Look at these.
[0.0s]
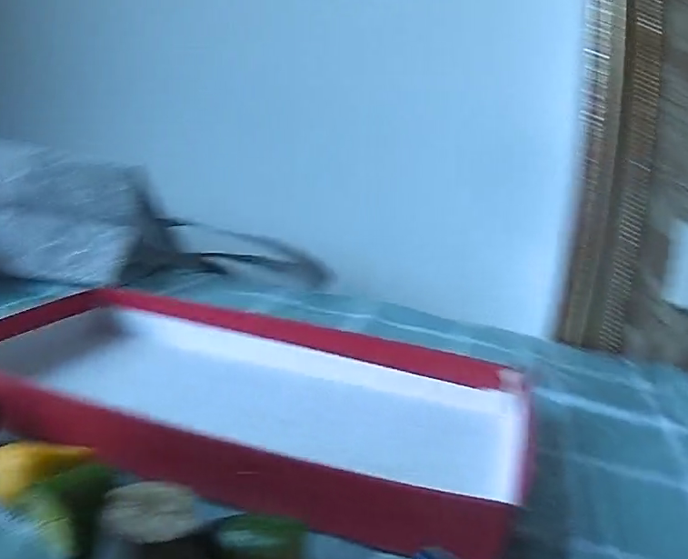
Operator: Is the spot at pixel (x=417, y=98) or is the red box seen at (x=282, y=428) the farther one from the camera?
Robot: the spot at pixel (x=417, y=98)
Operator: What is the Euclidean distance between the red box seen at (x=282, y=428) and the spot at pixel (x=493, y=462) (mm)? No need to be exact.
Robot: 122 millimetres
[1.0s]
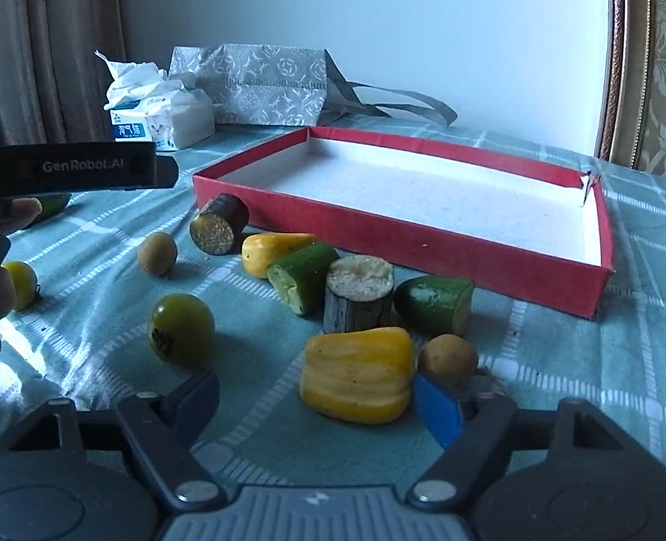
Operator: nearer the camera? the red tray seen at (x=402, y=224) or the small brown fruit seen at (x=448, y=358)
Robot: the small brown fruit
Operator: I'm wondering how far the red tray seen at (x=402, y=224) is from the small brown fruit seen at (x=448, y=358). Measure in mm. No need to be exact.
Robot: 96 millimetres
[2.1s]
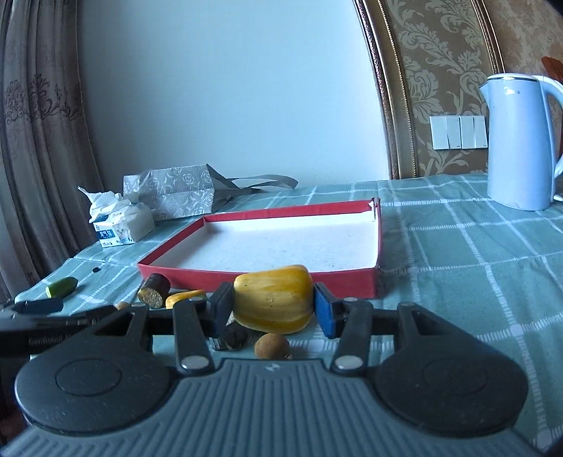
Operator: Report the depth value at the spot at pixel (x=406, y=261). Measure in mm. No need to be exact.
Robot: 273 millimetres
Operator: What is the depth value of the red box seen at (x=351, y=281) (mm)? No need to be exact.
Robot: 228 millimetres
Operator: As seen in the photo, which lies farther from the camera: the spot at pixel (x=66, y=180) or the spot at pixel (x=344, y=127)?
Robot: the spot at pixel (x=66, y=180)
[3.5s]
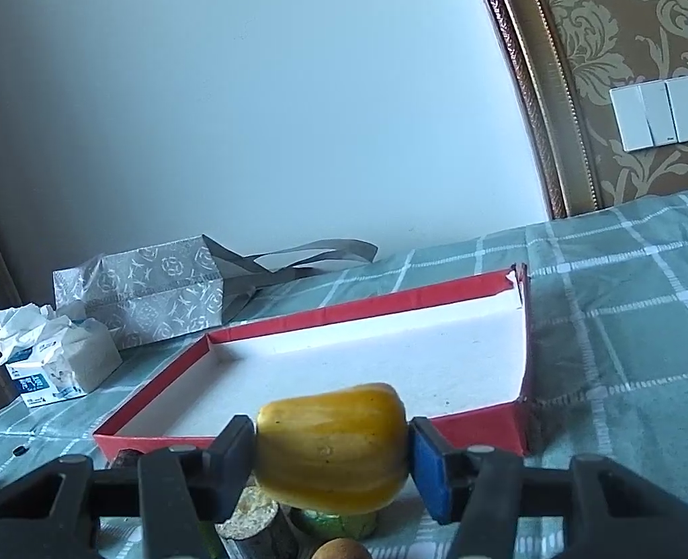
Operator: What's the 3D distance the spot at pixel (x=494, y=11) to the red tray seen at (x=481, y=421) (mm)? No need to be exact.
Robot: 575 millimetres
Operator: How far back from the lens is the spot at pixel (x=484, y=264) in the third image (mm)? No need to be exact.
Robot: 219 millimetres
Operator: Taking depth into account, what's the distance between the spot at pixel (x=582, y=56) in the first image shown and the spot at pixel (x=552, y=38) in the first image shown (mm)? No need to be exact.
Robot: 90 millimetres
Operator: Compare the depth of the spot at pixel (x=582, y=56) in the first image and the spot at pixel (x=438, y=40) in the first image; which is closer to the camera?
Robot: the spot at pixel (x=582, y=56) in the first image
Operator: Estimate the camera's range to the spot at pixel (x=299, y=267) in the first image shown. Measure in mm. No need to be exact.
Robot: 694 millimetres
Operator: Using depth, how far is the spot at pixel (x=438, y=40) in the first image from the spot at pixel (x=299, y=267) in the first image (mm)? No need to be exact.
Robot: 346 millimetres
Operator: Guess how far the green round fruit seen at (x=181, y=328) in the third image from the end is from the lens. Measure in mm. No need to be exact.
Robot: 178 millimetres
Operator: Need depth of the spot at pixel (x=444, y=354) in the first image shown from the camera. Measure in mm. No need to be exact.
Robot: 447 millimetres
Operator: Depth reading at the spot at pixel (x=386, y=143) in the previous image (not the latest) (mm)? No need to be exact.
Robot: 611 millimetres
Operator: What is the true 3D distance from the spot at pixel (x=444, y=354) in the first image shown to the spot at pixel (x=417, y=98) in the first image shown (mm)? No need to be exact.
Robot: 461 millimetres
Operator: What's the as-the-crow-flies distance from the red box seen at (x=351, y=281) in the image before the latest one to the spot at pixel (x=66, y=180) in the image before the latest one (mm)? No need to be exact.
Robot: 1162 millimetres
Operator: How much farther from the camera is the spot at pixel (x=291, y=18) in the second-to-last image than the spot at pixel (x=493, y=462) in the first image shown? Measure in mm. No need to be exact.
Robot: 253 millimetres
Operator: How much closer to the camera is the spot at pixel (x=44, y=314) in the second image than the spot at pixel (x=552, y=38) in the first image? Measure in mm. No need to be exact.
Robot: 548 millimetres
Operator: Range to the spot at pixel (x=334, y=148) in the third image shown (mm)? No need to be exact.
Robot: 753 millimetres
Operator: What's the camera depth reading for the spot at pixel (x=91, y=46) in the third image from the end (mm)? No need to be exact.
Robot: 858 millimetres
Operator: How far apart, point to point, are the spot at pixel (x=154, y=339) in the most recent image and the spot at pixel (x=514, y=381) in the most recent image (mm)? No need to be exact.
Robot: 477 millimetres
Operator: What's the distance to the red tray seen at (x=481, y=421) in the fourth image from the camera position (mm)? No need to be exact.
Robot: 230 millimetres
